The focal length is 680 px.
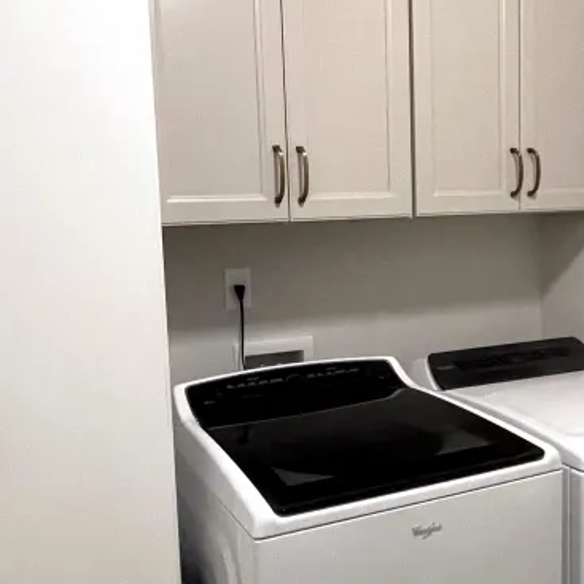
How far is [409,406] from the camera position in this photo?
168 centimetres

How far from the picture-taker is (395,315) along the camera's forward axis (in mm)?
2258

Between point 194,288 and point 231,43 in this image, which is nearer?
point 231,43

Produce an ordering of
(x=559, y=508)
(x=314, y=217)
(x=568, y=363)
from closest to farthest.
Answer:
(x=559, y=508)
(x=314, y=217)
(x=568, y=363)

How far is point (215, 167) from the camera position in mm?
1619

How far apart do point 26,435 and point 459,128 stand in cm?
140

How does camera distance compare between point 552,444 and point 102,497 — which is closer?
point 102,497

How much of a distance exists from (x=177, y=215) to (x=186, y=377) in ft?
1.90

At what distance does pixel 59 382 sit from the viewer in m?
1.18

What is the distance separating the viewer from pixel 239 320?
6.63ft

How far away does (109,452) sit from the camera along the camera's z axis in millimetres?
1220

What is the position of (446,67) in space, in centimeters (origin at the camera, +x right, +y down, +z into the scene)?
(42, -62, 188)

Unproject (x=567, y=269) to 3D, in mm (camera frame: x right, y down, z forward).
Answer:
(969, -79, 2432)

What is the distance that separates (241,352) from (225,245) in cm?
32

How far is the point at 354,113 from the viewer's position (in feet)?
5.80

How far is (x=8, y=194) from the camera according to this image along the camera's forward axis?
1117 mm

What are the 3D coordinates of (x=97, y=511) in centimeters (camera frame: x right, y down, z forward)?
(-35, 40, 122)

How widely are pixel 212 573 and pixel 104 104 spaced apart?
0.95 meters

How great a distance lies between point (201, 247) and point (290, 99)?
1.69ft

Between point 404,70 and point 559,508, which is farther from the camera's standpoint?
point 404,70

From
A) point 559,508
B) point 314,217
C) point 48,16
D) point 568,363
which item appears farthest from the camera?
point 568,363

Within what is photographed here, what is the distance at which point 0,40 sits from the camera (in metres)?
1.09

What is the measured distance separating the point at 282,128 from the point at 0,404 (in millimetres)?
935
